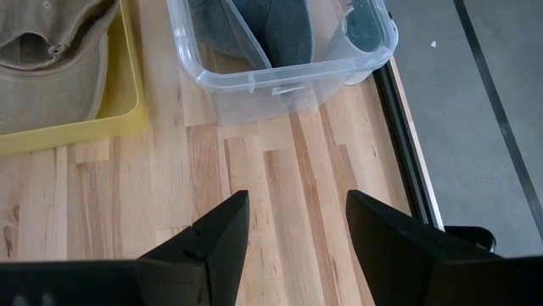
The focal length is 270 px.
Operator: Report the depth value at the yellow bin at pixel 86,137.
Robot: Roughly 305 mm from the viewpoint.
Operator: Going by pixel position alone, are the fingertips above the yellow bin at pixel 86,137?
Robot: No.
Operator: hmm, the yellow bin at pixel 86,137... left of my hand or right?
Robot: My answer: left.
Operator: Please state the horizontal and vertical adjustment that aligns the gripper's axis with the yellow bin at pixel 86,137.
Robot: The gripper should go 224 mm left and 33 mm down.
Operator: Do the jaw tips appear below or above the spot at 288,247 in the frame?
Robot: In the frame, the jaw tips are above the spot at 288,247.
